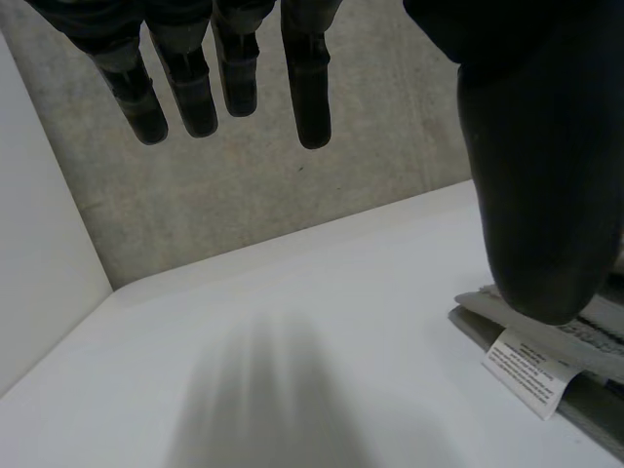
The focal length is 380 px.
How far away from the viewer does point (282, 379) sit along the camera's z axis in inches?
9.77

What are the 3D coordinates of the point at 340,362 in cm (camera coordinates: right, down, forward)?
(1.8, 8.1, 24.9)

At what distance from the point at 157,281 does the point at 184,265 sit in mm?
60

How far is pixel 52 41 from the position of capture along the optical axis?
21.75 inches

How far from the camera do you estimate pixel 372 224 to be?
564mm

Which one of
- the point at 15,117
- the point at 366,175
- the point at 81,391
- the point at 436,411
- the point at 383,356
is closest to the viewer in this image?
the point at 436,411

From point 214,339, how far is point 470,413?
0.730 ft

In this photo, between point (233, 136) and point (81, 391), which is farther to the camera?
point (233, 136)

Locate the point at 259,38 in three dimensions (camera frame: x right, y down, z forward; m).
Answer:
(-0.082, -0.307, 0.586)

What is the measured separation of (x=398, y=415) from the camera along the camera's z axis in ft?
0.622

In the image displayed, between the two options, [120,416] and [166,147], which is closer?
[120,416]

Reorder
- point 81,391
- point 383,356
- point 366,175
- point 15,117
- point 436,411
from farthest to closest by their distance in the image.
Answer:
point 366,175, point 15,117, point 81,391, point 383,356, point 436,411

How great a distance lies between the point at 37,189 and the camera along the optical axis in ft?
1.659

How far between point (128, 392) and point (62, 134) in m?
0.470

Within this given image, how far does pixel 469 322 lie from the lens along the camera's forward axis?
245 millimetres

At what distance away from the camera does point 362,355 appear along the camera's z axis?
25.0 centimetres

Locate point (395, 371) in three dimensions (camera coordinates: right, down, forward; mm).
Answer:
(48, 79, 224)

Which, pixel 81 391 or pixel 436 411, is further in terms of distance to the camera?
pixel 81 391

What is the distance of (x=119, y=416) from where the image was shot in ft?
0.846

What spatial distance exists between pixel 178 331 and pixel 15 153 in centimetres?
33.8

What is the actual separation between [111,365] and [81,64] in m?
0.462

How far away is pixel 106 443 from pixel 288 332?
0.458 ft

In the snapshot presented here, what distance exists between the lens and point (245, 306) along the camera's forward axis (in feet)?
1.277
